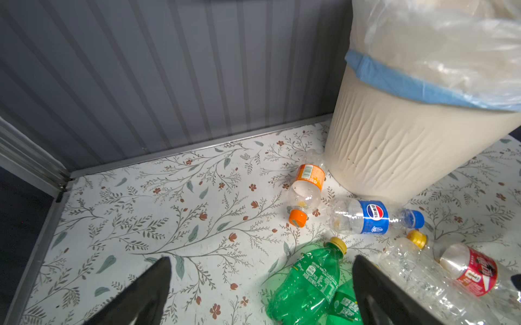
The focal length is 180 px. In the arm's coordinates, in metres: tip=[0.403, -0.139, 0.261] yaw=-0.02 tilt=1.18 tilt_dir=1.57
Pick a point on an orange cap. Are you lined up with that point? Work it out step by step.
Orange cap: pixel (297, 215)
Spot straight below the gripper: (264, 311)
Error right in the image ≈ 0.062 m
Error up in the image ≈ 0.122 m
Image right, in the arm's axes = (cos(yaw), sin(yaw)) = (cos(-0.02), sin(-0.02)) = (1.000, -0.020)
Image up, in the arm's axes = (-sin(yaw), cos(yaw)) = (0.020, 1.000)
Move = error right * image right + error up * image up = 0.062 * (1.000, -0.020) + 0.122 * (0.020, 1.000) = (0.064, 0.121) m
Goal = tip + move = (0.403, -0.139) + (0.064, 0.121) = (0.467, -0.018) m
Distance to move = sqrt(0.064^2 + 0.121^2) = 0.137 m
Lined up (within 0.02 m)? 0.137 >= 0.02, so no
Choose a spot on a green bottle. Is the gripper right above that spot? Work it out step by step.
Green bottle: pixel (301, 299)
Spot straight below the gripper: (264, 311)
Error right in the image ≈ 0.052 m
Error up in the image ≈ 0.009 m
Image right, in the arm's axes = (cos(yaw), sin(yaw)) = (cos(-0.02), sin(-0.02)) = (1.000, -0.020)
Image up, in the arm's axes = (-sin(yaw), cos(yaw)) = (0.020, 1.000)
Move = error right * image right + error up * image up = 0.052 * (1.000, -0.020) + 0.009 * (0.020, 1.000) = (0.052, 0.008) m
Goal = tip + move = (0.403, -0.139) + (0.052, 0.008) = (0.455, -0.131) m
Distance to move = sqrt(0.052^2 + 0.008^2) = 0.053 m
Lined up (within 0.02 m)? 0.053 >= 0.02, so no
